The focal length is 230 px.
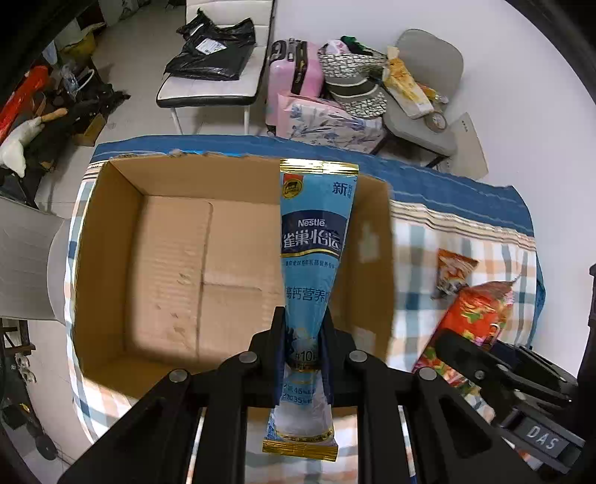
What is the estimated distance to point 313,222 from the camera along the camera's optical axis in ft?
0.359

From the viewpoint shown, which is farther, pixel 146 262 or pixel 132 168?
pixel 146 262

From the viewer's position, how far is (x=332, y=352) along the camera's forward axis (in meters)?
0.088

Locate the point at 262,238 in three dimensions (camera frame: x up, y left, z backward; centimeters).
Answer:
(1.9, 5.3, -30.8)

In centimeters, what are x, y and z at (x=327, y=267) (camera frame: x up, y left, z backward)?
(-0.7, -1.2, -10.4)

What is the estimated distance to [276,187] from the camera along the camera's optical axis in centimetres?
26.9

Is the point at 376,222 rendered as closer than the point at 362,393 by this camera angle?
No

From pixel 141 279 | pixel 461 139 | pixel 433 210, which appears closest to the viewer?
pixel 141 279

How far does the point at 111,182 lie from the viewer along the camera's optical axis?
0.655ft

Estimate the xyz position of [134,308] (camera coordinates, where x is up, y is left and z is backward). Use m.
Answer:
(-0.080, 0.239, -0.257)

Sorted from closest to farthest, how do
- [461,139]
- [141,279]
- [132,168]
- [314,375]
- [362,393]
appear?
[362,393] < [314,375] < [132,168] < [141,279] < [461,139]

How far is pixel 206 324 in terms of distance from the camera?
277 millimetres

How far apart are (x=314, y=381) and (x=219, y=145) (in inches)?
13.84

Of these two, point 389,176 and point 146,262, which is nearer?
point 146,262

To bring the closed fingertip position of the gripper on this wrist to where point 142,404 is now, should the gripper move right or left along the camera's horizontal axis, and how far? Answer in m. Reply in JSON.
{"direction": "left", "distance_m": 0.050}

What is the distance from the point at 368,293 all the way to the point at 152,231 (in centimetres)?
30.9

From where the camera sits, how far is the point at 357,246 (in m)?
0.308

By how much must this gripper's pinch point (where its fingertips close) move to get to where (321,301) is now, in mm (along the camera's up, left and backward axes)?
(13, -9, 29)

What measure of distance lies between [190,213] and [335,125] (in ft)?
2.799

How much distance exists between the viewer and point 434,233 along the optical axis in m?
0.362

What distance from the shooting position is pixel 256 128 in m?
1.152

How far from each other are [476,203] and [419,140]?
592 mm

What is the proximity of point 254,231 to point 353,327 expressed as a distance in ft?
0.615

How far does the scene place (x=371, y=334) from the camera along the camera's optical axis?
0.243 metres

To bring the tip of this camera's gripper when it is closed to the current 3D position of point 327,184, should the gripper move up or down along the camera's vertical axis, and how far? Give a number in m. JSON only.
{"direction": "up", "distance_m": 0.070}

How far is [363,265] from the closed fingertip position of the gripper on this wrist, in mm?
178

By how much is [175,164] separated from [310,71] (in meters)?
0.830
